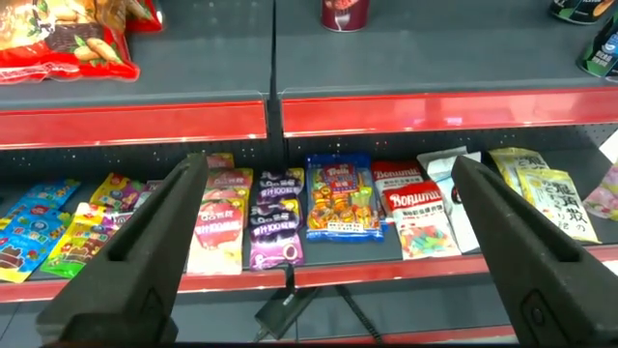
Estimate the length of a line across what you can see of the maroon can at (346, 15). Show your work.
Physical size ≈ 5.9 cm
Edges: (322, 15), (367, 15)
Apparent size = 367 - 322 = 45 px
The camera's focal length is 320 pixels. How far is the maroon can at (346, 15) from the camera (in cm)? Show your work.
Depth = focal length × physical size / apparent size = 320 × 5.9 / 45 = 42.0 cm
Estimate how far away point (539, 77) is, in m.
0.32
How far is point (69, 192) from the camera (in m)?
0.77
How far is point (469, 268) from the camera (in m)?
0.63
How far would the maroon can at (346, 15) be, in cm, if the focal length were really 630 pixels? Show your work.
Depth = focal length × physical size / apparent size = 630 × 5.9 / 45 = 82.6 cm
